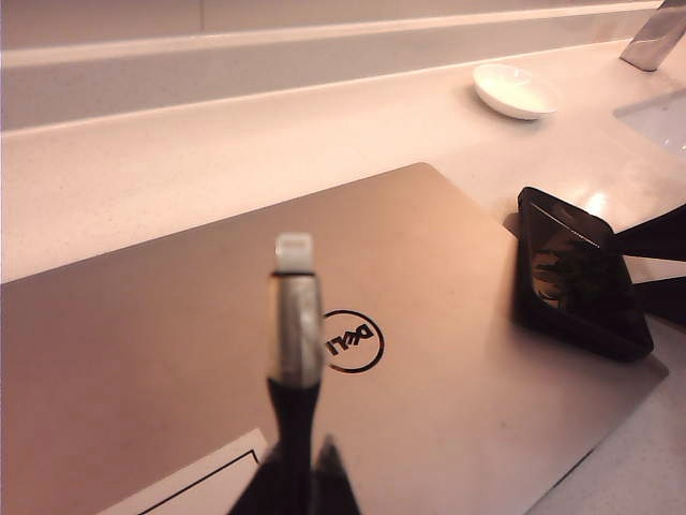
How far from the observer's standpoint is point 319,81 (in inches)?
19.39

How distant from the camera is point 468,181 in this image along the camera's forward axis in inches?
16.86

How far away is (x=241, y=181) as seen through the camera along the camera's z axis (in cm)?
36.9

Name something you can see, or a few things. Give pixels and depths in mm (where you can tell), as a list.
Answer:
- silvery plug (295, 321)
- white dish (515, 90): 566 mm

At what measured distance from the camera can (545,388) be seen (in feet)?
0.87

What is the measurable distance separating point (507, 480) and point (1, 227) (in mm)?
317

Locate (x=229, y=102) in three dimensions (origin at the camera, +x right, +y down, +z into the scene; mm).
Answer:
(-111, -142, 442)

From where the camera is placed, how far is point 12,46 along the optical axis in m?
0.34

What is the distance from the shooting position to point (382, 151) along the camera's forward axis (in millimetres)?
435

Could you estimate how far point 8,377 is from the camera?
21.4cm

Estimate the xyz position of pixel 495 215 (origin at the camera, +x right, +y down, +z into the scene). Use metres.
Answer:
(0.118, -0.036, 0.401)

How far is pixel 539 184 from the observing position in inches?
17.62

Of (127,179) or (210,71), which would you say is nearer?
(127,179)

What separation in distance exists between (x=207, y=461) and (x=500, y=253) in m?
0.23

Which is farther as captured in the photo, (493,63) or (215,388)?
(493,63)

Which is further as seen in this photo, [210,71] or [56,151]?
[210,71]

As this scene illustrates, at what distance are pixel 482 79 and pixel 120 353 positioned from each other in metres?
0.48

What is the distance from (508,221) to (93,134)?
33.2 cm
